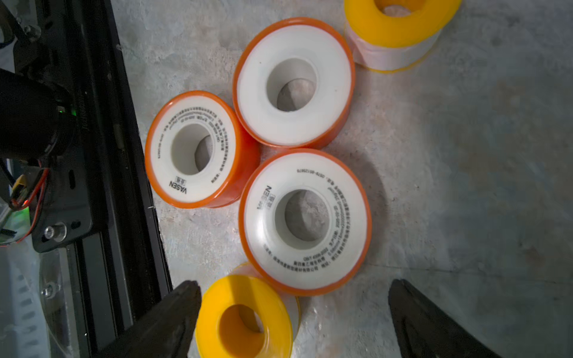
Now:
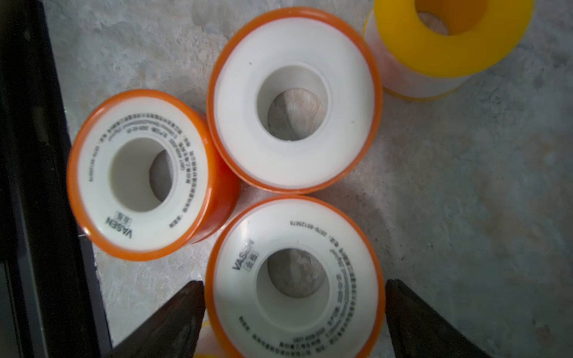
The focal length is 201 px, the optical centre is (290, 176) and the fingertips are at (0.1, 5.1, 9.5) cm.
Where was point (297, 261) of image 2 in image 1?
[307, 211]
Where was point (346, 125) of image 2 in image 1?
[331, 94]
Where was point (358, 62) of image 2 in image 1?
[336, 48]
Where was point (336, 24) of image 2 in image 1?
[318, 25]
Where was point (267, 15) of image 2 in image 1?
[269, 28]
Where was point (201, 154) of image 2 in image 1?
[230, 130]
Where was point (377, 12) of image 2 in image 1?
[346, 11]
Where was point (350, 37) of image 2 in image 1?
[328, 32]
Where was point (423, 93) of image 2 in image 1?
[394, 65]
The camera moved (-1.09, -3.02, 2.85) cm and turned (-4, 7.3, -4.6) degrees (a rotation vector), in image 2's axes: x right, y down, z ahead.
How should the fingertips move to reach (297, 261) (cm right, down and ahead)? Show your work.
In image 1: (307, 211)
Lens distortion: small
With the camera's turn undone = (307, 211) rotated by (4, -7.3, 4.6) degrees = (279, 197)
Disparity in y = 197 - 261 = -64 px
Pixels from centre = 197 - 176 = 21 px
Depth = (focal length · move down - pixels from centre · move ahead) / disparity = (201 · (-3.02) - 21 · 2.85) / (-64) = (-607.02 - 59.85) / (-64) = -666.87 / (-64) = 10.4 cm
Right of the camera ≈ 0.3 cm
Down from the camera ≈ 4.1 cm
From the fingertips = (right, down, depth) - fingertips = (0.3, 4.1, 10.4) - (0.1, 5.1, 9.5) = (0.2, -1.0, 0.9) cm
Between the fingers? maybe
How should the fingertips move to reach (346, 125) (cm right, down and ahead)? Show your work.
In image 1: (331, 94)
Lens distortion: small
With the camera's turn undone = (331, 94) rotated by (4, -7.3, 4.6) degrees = (313, 82)
Disparity in y = 82 - 125 = -43 px
Pixels from centre = 82 - 176 = -94 px
Depth = (focal length · move down - pixels from centre · move ahead) / disparity = (201 · (-3.02) - (-94) · 2.85) / (-43) = (-607.02 - (-267.9)) / (-43) = -339.12 / (-43) = 7.9 cm
Right of the camera = (x - centre x) · depth / focal length = (346 - 290) · 7.9 / 201 = 2.2 cm
Down from the camera = (y - centre y) · depth / focal length = (125 - 176) · 7.9 / 201 = -2.0 cm
From the fingertips = (right, down, depth) - fingertips = (2.2, -2.0, 7.9) - (0.1, 5.1, 9.5) = (2.1, -7.1, -1.6) cm
Between the fingers? no
